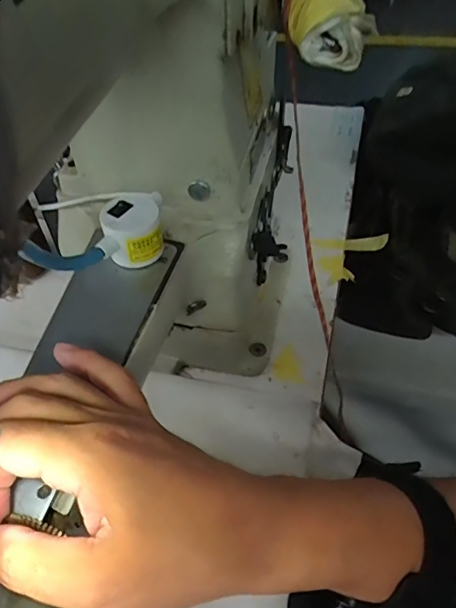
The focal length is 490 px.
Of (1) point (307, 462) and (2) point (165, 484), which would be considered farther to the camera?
(1) point (307, 462)

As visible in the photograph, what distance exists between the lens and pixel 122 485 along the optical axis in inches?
7.14

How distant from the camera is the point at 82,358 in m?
0.256

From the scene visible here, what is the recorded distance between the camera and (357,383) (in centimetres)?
70.8

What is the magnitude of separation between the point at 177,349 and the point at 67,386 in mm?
218

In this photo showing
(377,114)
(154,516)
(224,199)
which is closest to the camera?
(154,516)

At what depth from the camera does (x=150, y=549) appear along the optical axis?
173 millimetres

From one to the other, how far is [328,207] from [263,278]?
6.95 inches

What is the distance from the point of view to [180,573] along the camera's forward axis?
17.4 centimetres

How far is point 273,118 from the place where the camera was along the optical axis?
1.312 ft

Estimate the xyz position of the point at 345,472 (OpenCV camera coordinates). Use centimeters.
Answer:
(9.5, 13.7, 39.5)

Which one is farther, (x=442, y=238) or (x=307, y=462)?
(x=442, y=238)

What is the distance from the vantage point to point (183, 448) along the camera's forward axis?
0.665ft

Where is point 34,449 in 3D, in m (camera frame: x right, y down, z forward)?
(-0.077, 0.057, 0.189)

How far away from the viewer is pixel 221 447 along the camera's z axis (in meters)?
0.377

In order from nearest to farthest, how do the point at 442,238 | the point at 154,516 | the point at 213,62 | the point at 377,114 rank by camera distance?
the point at 154,516, the point at 213,62, the point at 442,238, the point at 377,114

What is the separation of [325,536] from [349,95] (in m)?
0.701

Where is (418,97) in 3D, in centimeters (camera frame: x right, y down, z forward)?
(22.4, -24.2, 60.7)

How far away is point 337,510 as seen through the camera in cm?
21.0

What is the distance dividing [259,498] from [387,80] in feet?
2.005

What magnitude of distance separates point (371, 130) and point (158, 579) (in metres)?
0.582

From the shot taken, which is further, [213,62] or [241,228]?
[241,228]

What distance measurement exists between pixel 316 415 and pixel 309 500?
0.209 meters
